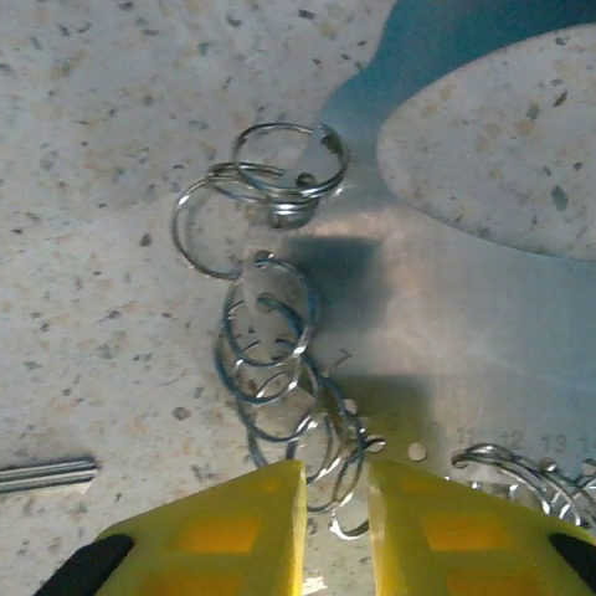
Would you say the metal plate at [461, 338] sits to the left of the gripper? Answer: No.
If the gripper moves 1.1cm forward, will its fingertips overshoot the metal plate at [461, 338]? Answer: No.
